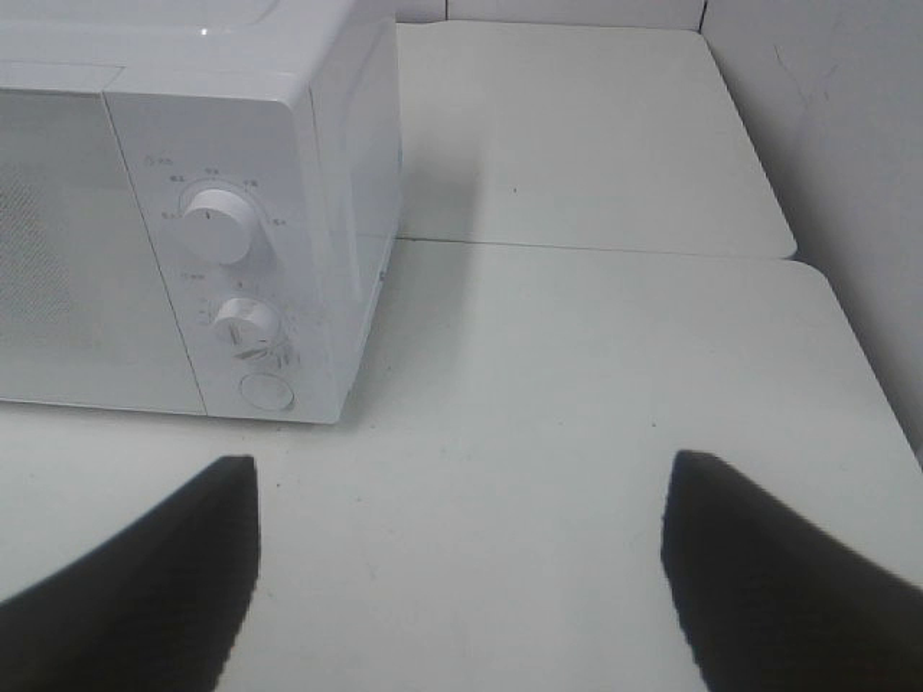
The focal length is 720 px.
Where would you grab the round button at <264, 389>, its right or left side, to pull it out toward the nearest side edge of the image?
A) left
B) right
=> A
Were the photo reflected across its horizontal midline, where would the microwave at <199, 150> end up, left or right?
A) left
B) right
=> A
